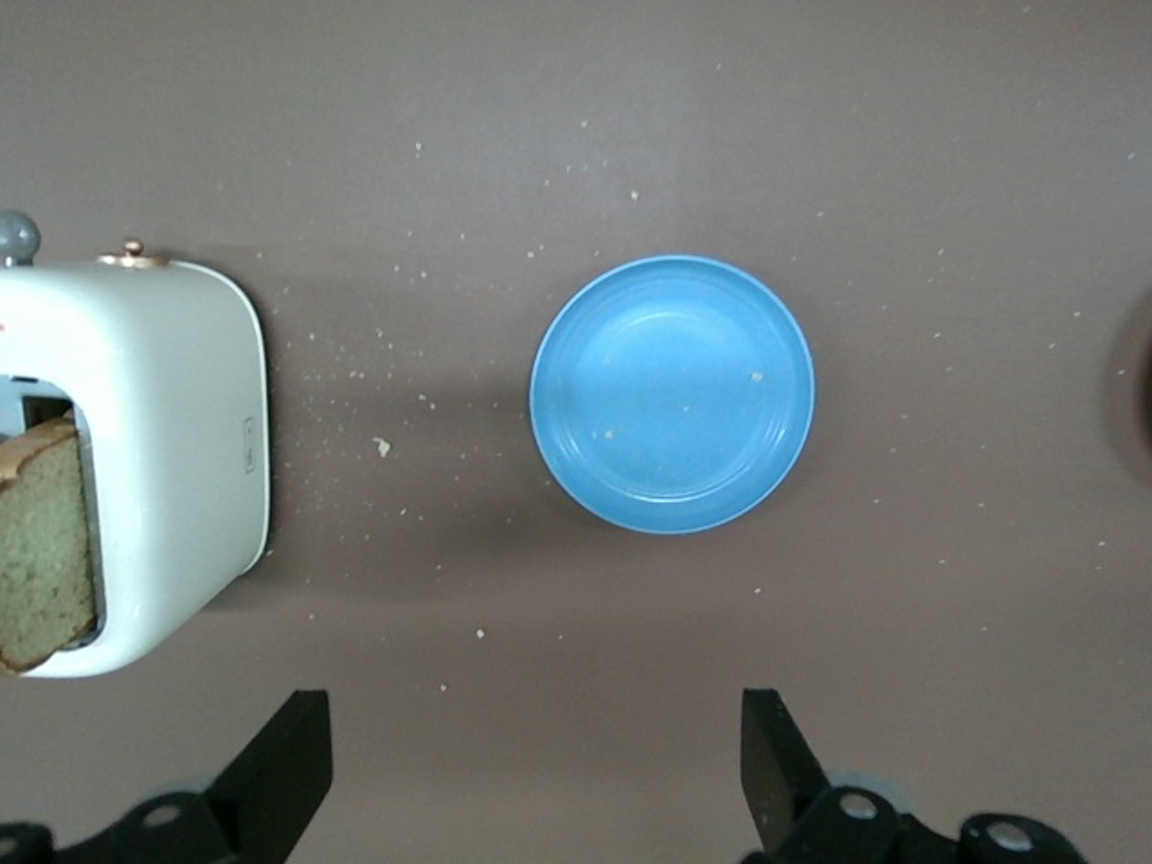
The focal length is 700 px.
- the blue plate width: 19.9 centimeters.
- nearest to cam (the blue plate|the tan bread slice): The tan bread slice.
